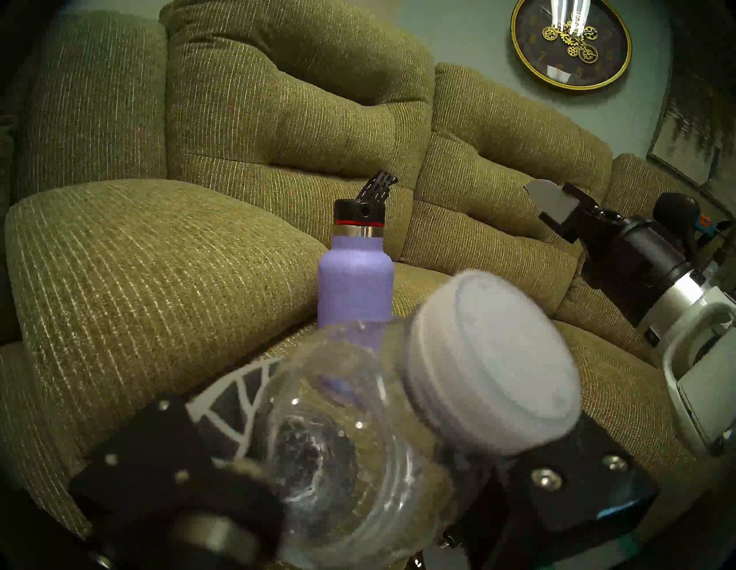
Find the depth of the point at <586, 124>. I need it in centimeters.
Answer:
109.3 cm
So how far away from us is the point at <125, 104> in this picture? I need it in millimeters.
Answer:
375 mm
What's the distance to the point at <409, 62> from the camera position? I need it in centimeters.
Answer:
68.8 cm
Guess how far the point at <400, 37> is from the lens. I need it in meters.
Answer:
0.659 m
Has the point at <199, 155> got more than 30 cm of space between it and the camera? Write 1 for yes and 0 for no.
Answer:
1
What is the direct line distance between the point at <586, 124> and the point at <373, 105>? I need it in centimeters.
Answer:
110.0 cm
